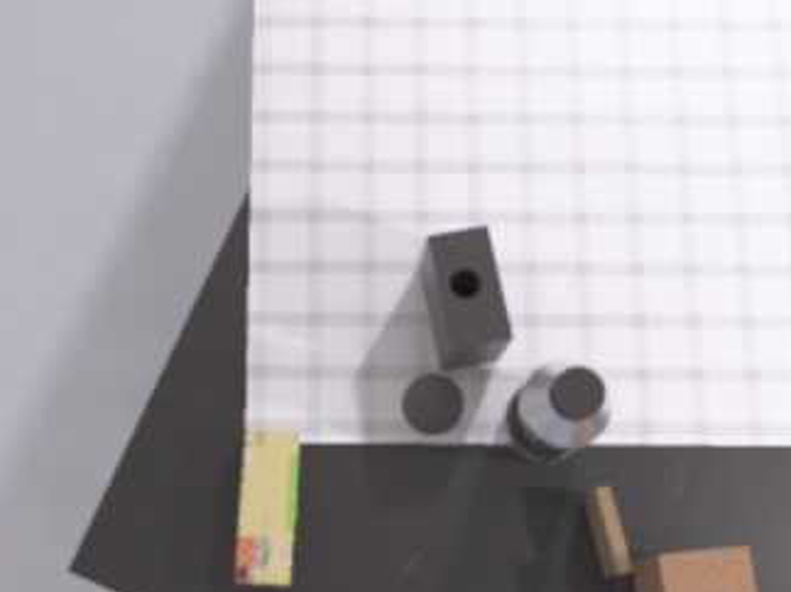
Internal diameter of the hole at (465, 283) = 1.9 centimeters
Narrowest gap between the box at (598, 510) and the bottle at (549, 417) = 2.5 centimeters
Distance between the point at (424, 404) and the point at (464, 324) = 5.8 centimeters
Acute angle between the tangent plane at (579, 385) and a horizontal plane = 0°
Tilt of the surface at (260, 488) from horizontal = 0°
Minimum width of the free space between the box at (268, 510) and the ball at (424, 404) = 6.7 centimeters
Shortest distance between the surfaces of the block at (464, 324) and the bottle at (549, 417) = 2.3 centimeters
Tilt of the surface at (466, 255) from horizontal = 1°
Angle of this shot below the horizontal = 74°
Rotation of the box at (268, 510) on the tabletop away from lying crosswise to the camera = 88°
